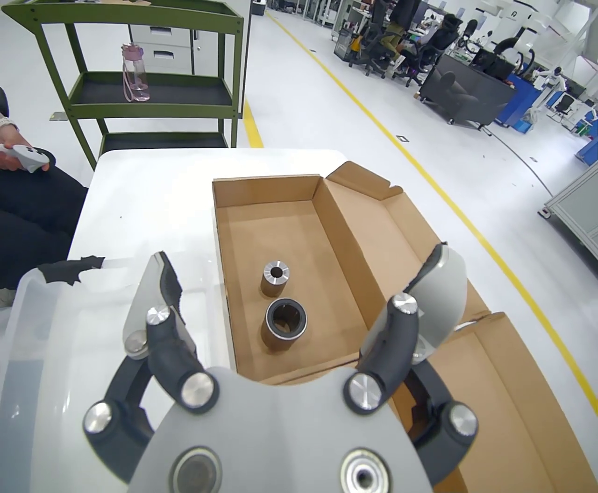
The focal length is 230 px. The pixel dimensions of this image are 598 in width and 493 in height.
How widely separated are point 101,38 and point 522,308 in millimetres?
4316

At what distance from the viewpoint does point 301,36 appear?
3.685 metres

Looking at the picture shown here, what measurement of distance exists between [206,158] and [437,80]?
3350 millimetres

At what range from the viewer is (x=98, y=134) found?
1.328m

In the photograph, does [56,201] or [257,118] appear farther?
[257,118]

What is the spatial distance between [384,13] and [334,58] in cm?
86.0

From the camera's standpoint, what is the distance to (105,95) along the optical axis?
88.4cm

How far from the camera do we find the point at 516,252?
4.661 feet

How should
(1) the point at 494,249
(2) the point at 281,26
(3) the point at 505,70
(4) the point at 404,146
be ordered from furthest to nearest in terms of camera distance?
(2) the point at 281,26
(3) the point at 505,70
(4) the point at 404,146
(1) the point at 494,249

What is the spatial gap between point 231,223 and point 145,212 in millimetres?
158

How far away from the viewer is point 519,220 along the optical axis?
5.462 ft

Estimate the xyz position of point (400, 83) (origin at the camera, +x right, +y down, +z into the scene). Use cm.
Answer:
(162.7, -232.5, 320.5)

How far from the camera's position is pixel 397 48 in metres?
2.931

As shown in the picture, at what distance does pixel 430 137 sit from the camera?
7.259ft

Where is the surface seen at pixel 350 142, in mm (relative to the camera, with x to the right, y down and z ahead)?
(483, -799, 1834)

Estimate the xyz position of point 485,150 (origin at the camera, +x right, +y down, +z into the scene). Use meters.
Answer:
(2.158, -0.986, 2.346)

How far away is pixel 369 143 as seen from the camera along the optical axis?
6.179 ft

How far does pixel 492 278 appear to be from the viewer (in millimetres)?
1234

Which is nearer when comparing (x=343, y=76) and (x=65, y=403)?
(x=65, y=403)

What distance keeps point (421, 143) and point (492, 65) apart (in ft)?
4.372

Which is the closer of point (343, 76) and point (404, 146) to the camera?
point (404, 146)

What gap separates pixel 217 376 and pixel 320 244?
0.368 m

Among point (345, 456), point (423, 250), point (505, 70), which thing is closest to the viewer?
point (345, 456)
